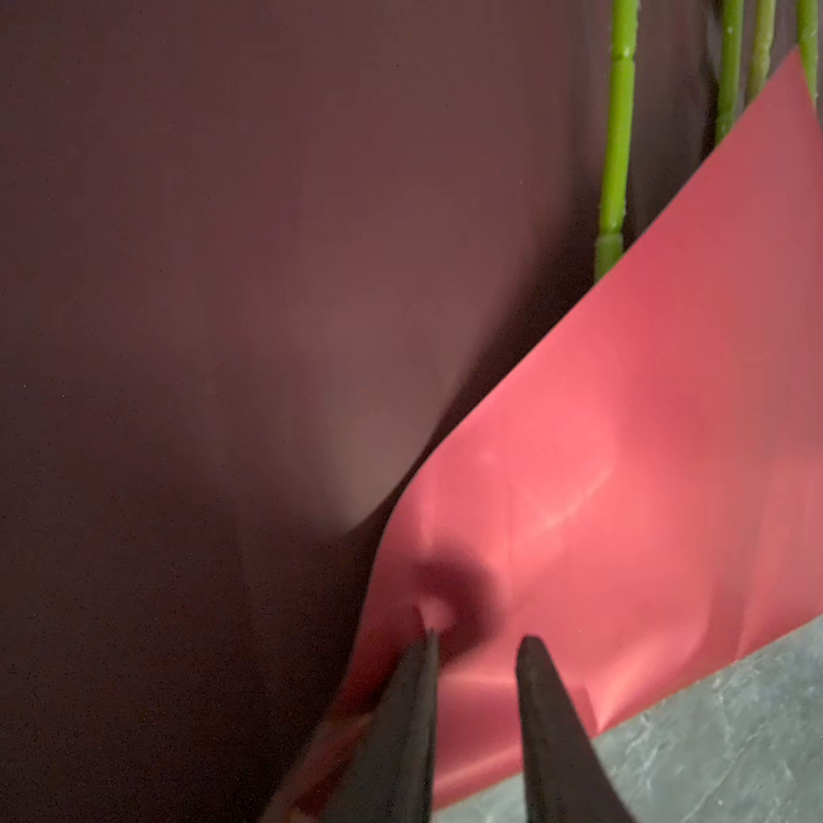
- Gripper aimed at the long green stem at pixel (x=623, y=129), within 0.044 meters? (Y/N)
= N.
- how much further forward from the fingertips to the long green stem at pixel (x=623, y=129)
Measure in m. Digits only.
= 0.057
